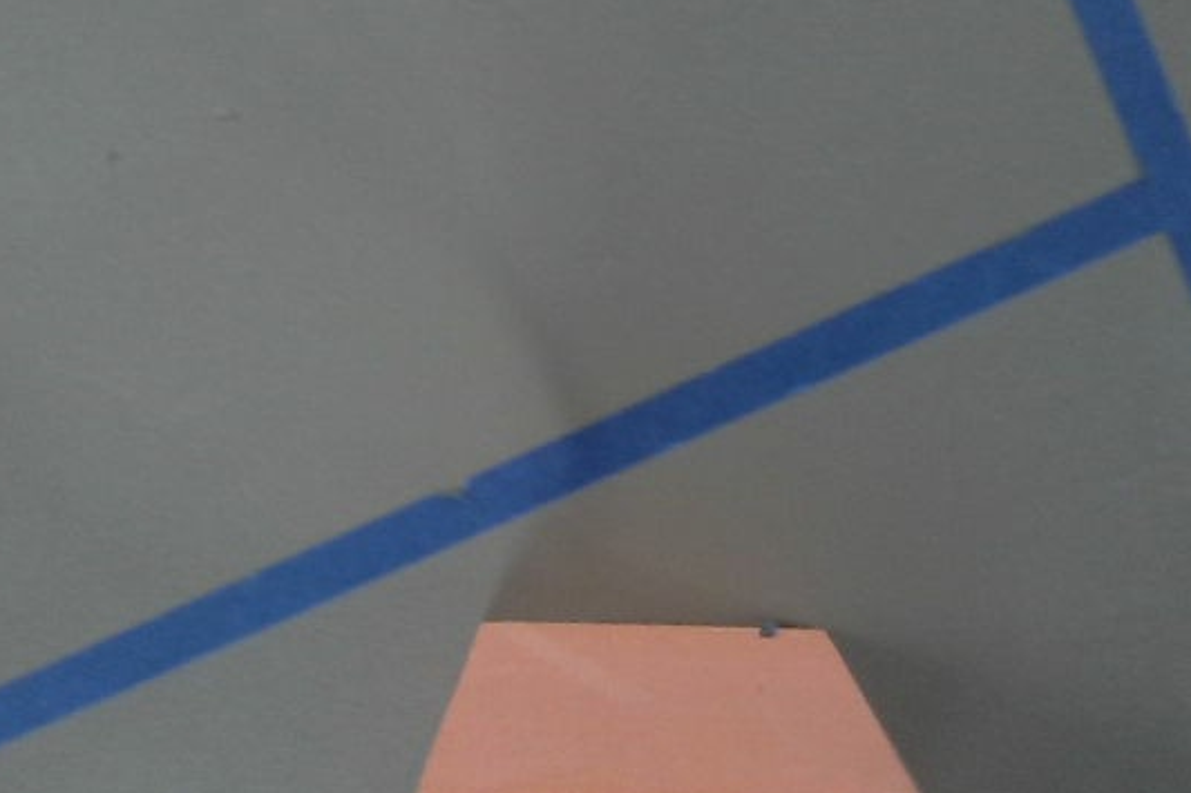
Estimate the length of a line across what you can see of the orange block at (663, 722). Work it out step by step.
Physical size ~ 5.8 cm
Edges: (443, 722), (877, 722)
Size in pixels = 877 - 443 = 434 px
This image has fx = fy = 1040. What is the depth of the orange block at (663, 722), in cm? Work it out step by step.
Depth = focal length * physical size / size in pixels = 1040 * 5.8 / 434 = 13.9 cm
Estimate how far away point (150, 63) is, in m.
0.18
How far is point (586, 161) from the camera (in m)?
0.18
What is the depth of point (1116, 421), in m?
0.18
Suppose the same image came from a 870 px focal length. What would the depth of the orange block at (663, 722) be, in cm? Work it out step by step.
Depth = focal length * physical size / size in pixels = 870 * 5.8 / 434 = 11.6 cm
